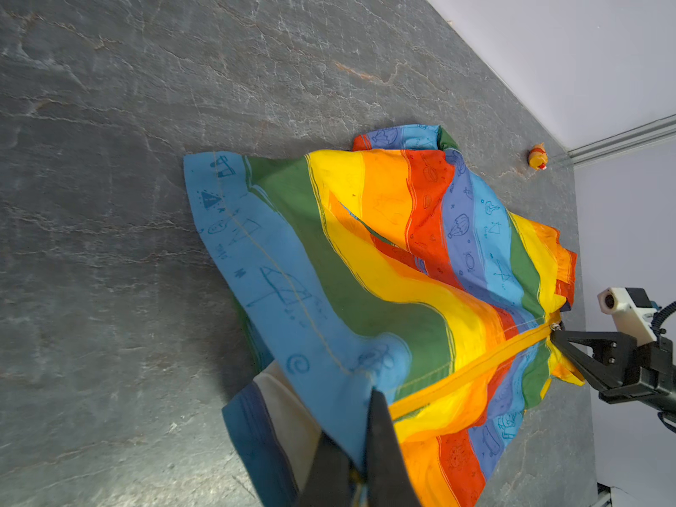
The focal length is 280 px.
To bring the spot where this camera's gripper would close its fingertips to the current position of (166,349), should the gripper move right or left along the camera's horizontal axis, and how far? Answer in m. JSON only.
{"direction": "left", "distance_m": 0.113}

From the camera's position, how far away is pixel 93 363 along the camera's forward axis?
6.66 inches

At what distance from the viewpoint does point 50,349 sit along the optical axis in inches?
6.32

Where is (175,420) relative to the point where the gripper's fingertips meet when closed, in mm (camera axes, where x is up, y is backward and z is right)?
(-50, -93, -106)

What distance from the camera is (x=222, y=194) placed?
0.19 meters

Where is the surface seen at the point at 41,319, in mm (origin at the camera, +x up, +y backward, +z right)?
(-33, -160, -158)

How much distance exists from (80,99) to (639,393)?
556 mm

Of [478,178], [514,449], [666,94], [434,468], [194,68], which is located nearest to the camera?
[194,68]

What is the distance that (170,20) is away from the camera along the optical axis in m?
0.21

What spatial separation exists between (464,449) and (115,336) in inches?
12.87

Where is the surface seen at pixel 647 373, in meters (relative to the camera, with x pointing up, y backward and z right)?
(-0.120, -0.293, 0.332)

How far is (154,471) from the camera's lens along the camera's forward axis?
179mm

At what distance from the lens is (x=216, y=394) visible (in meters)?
0.20

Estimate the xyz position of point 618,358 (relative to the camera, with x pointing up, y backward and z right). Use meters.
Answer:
(-0.115, -0.320, 0.328)

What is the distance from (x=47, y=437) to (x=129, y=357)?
0.05 metres

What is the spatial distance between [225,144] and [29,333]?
154 millimetres

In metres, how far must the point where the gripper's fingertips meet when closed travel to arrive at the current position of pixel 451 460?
0.26

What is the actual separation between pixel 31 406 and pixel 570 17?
0.73 metres

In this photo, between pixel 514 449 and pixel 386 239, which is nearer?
pixel 386 239

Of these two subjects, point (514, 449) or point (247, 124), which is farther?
point (514, 449)

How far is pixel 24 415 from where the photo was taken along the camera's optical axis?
0.15 metres

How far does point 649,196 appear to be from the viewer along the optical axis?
23.59 inches

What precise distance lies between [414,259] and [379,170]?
0.09 meters

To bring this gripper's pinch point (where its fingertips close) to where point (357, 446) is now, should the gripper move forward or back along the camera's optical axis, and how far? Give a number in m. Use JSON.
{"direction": "back", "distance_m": 0.028}

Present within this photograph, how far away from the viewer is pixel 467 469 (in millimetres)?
294

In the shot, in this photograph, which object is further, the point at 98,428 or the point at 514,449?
the point at 514,449

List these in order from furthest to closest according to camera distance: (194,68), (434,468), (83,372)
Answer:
(434,468) → (194,68) → (83,372)
